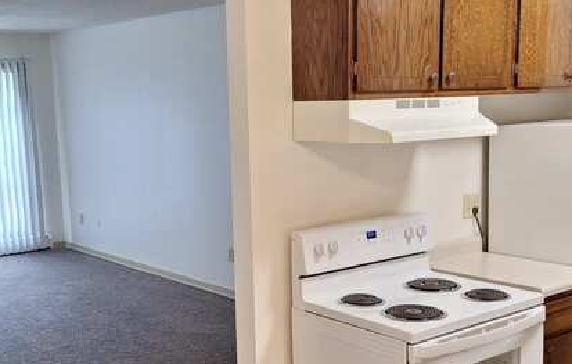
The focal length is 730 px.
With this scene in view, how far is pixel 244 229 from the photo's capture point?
102 inches

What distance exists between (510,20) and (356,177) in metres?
0.88

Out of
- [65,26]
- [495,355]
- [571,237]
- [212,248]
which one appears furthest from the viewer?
[65,26]

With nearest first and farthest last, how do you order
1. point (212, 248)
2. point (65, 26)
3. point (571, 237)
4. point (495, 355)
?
1. point (495, 355)
2. point (571, 237)
3. point (212, 248)
4. point (65, 26)

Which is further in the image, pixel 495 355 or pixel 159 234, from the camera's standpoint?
pixel 159 234

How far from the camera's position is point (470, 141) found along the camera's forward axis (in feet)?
11.3

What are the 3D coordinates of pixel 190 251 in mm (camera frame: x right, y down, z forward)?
(-830, 601, 6254)

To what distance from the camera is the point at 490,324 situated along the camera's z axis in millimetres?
2477

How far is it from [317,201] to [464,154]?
983 mm

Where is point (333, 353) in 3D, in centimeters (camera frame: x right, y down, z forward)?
(16, 60, 252)

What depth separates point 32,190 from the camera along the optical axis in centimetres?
772

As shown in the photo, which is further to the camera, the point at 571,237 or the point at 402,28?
the point at 571,237

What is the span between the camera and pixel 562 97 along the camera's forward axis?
392 centimetres

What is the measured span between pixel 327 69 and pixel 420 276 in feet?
3.27

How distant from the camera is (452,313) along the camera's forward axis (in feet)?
8.05

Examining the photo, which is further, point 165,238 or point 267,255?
point 165,238

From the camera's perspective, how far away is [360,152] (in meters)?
2.94

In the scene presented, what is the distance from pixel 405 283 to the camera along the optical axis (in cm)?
288

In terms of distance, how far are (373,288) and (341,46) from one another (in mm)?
930

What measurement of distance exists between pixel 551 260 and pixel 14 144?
19.5 ft

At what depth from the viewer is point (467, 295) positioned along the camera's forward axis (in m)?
2.69

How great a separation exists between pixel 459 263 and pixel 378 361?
106cm

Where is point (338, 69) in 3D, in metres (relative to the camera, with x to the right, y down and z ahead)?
(0.18, -0.38, 2.48)
